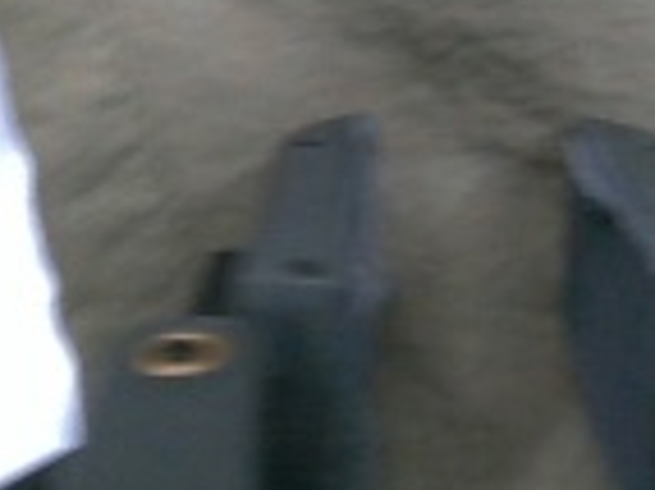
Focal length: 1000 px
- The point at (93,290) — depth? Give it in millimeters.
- approximately 106 millimetres
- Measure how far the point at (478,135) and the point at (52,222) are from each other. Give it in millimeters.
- approximately 47 millimetres
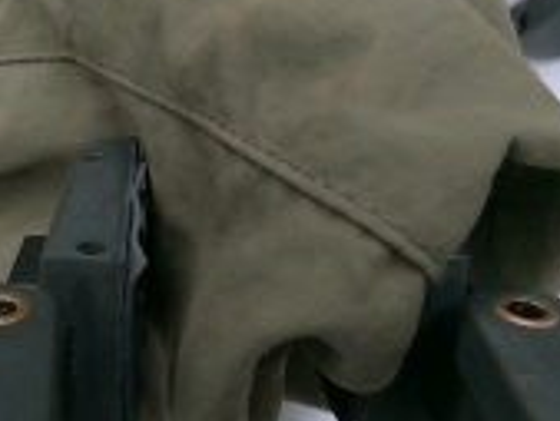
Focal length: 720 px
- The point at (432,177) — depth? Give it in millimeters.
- approximately 77 millimetres
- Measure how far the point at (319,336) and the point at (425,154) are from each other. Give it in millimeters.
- approximately 22 millimetres
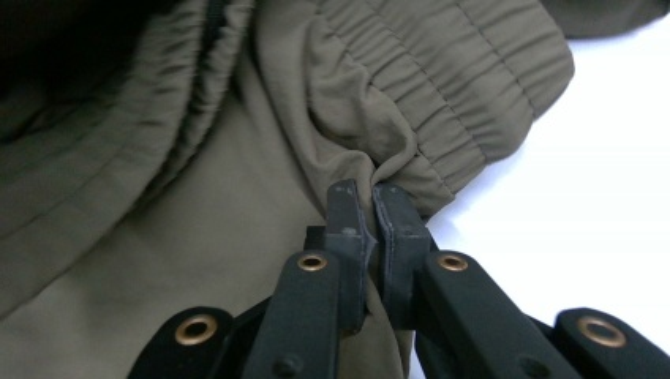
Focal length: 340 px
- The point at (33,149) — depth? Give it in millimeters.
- approximately 140 millimetres
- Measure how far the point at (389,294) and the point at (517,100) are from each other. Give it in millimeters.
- approximately 68 millimetres
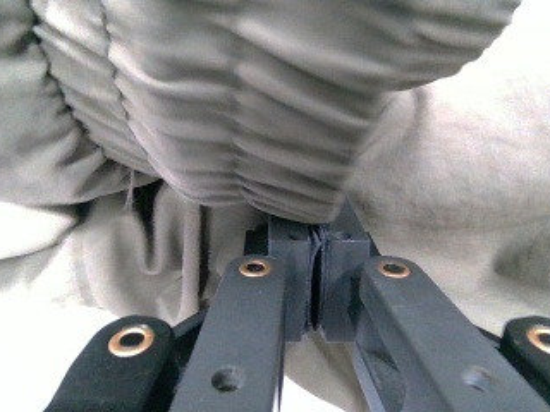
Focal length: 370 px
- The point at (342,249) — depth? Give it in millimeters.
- approximately 86 millimetres
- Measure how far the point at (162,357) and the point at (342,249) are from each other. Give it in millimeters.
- approximately 46 millimetres
